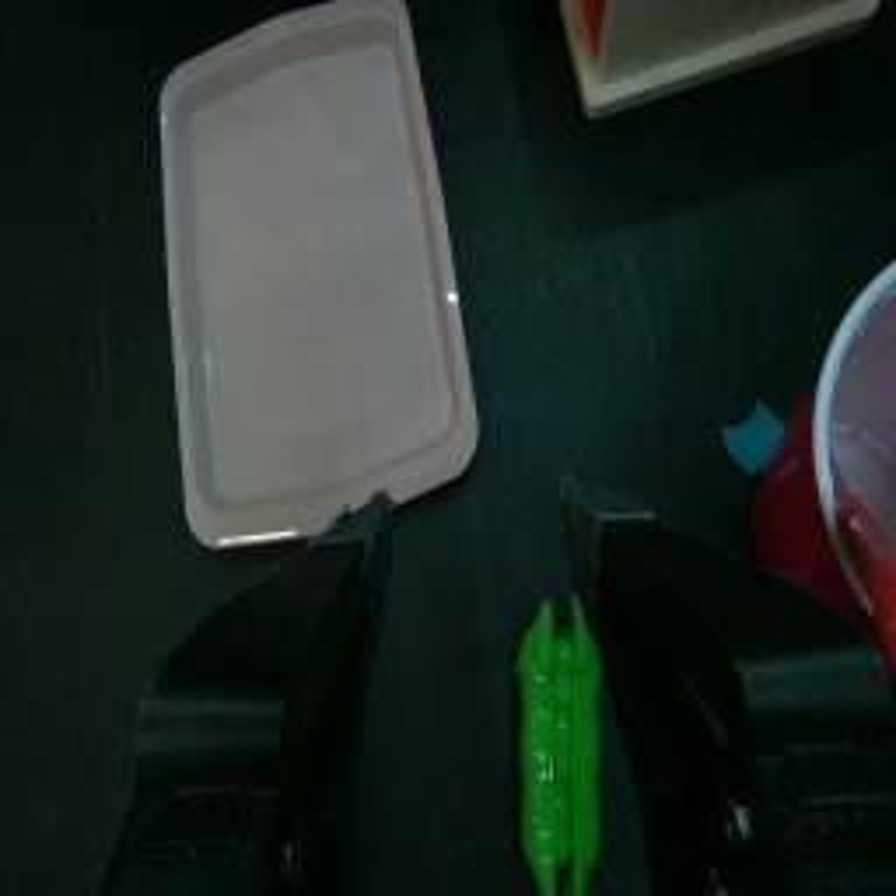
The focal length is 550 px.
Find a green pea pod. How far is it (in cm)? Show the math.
Pixel: (554, 729)
Edges: (523, 743), (600, 743)
Span in pixels = 600 - 523 = 77 px
Physical span ≈ 3.1 cm
Depth = focal length * physical span / span in pixels = 550 * 3.1 / 77 = 22.1 cm
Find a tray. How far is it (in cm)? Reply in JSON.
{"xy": [316, 264], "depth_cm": 31.4}
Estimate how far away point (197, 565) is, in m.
0.286
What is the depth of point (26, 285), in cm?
33.6
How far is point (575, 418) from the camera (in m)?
0.278
